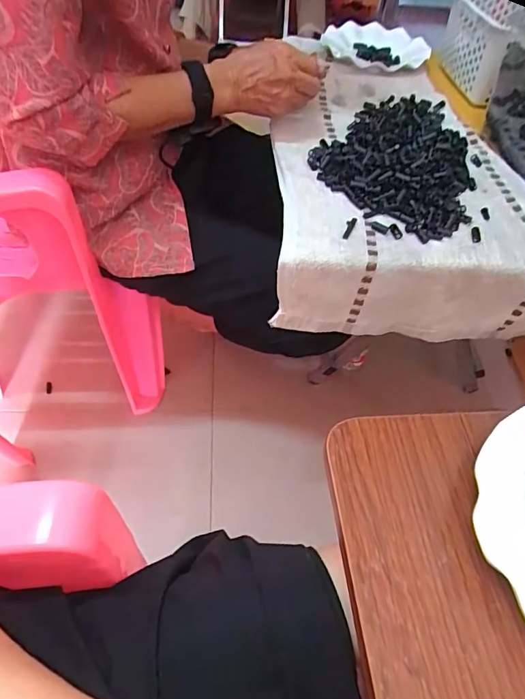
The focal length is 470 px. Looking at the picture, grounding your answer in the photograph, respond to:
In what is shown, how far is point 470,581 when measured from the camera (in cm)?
28.6

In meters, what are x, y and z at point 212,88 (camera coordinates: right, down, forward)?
(-0.058, -0.305, 0.550)

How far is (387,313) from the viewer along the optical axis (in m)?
0.541

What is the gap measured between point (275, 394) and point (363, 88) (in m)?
0.573

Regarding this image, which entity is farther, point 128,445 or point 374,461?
point 128,445

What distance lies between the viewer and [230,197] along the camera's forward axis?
0.683m

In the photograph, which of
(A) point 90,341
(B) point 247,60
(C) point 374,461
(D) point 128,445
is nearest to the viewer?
(C) point 374,461

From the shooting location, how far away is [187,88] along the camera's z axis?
1.766 ft

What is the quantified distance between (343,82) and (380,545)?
0.647m

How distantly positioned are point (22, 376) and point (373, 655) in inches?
33.91

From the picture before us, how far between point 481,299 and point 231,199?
0.364m

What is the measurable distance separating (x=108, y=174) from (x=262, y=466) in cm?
54.4

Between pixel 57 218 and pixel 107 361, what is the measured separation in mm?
438

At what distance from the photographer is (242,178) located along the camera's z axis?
675 millimetres

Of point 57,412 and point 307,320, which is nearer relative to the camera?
point 307,320

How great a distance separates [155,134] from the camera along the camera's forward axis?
56.0 centimetres

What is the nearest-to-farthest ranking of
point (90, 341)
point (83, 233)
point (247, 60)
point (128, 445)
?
point (247, 60) < point (83, 233) < point (128, 445) < point (90, 341)

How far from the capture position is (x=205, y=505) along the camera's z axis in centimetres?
83.0

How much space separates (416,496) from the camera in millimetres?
318

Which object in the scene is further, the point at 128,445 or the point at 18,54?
the point at 128,445

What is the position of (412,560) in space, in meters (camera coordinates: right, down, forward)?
(0.093, 0.131, 0.293)

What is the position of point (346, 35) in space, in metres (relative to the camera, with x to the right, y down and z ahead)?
(0.137, -0.516, 0.773)

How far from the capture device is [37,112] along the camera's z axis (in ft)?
1.540
